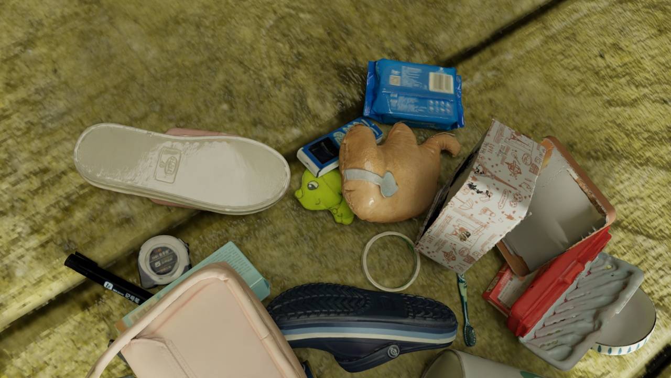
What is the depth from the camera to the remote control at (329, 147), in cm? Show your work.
Edges: (304, 165), (378, 126)
Actual span across the view ≈ 11.9 cm
Span in the image = √((378 - 304)² + (165 - 126)²) = 84 px
Focal length ≈ 480 px
Depth = focal length × actual span / span in the image = 480 × 11.9 / 84 = 68.0 cm
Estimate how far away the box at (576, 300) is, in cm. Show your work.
Edges: (608, 227), (517, 338)
Actual span across the view ≈ 19.7 cm
Span in the image = √((608 - 517)² + (338 - 227)²) = 144 px
Depth = focal length × actual span / span in the image = 480 × 19.7 / 144 = 65.7 cm
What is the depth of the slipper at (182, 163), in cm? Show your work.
Edges: (73, 159), (290, 181)
Actual span across the view ≈ 28.8 cm
Span in the image = √((290 - 73)² + (181 - 159)²) = 218 px
Depth = focal length × actual span / span in the image = 480 × 28.8 / 218 = 63.4 cm
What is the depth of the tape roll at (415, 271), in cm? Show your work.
Edges: (390, 231), (390, 292)
Actual span across the view ≈ 8.8 cm
Span in the image = 292 - 231 = 61 px
Depth = focal length × actual span / span in the image = 480 × 8.8 / 61 = 69.2 cm
